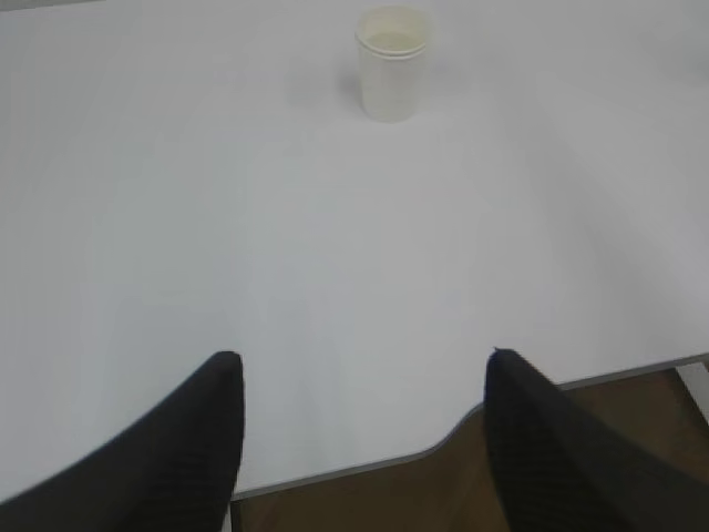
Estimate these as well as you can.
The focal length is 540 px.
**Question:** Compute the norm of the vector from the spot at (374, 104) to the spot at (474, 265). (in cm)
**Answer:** 19cm.

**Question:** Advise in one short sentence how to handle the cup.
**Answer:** Grip it gently around its sides and keep it upright so that it isn't crushed or tipped over.

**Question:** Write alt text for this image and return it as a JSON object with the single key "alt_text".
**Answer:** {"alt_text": "A white cup standing on a white table, with two dark gripper fingers in the foreground."}

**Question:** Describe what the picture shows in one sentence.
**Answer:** Two dark gripper fingers reach over a mostly bare white table with a single white cup near its far side, and a brown surface is visible below the table's near edge.

